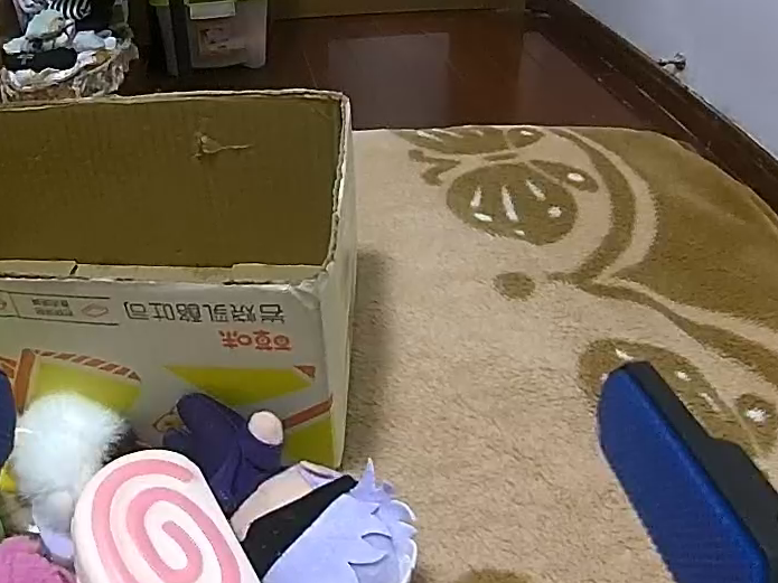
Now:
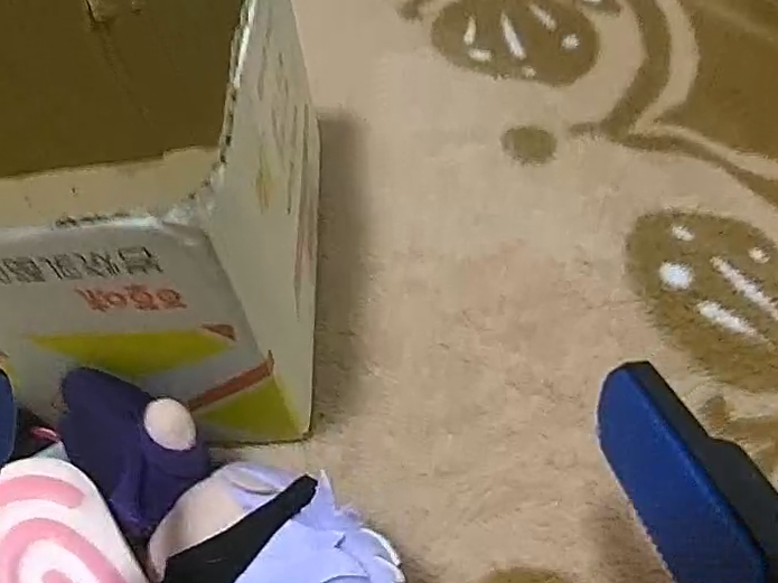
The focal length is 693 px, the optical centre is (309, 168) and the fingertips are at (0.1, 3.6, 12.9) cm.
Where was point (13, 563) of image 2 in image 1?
[139, 516]
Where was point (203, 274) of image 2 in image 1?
[311, 328]
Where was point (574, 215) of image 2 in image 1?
[544, 337]
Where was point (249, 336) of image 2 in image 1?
[323, 378]
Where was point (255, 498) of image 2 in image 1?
[320, 479]
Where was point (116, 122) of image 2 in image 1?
[203, 233]
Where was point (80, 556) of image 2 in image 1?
[189, 514]
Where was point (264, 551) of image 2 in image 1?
[322, 515]
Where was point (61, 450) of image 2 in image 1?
[172, 446]
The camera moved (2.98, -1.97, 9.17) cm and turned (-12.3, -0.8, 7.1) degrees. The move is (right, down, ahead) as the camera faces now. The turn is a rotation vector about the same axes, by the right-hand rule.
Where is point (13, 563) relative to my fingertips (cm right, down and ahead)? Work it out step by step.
Match in image 1: (139, 516)
Lens distortion: too large to triangulate
Depth ~ 13.6 cm
Right of the camera ~ -7.1 cm
Down from the camera ~ 9.5 cm
From the fingertips = (right, down, depth) - fingertips = (-7.1, 9.5, 13.6) - (0.1, 3.6, 12.9) = (-7.2, 5.9, 0.7) cm
Between the fingers? no
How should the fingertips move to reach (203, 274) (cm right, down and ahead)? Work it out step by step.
Match in image 1: (311, 328)
Lens distortion: small
With the camera's turn undone = (311, 328) rotated by (12.3, 0.8, -7.1) degrees = (331, 175)
Disparity in x = 331 - 203 = 128 px
Pixels from centre = 331 - 309 = 22 px
Depth = (focal length * move right - pixels from centre * move ahead) / disparity = (693 * 2.98 - 22 * 9.17) / 128 = (2065.14 - 201.74) / 128 = 1863.4 / 128 = 14.6 cm
Right of the camera = (x - centre x) * depth / focal length = (203 - 309) * 14.6 / 693 = -2.2 cm
Down from the camera = (y - centre y) * depth / focal length = (274 - 168) * 14.6 / 693 = 2.2 cm
From the fingertips = (right, down, depth) - fingertips = (-2.2, 2.2, 14.6) - (0.1, 3.6, 12.9) = (-2.3, -1.4, 1.7) cm
Between the fingers? no
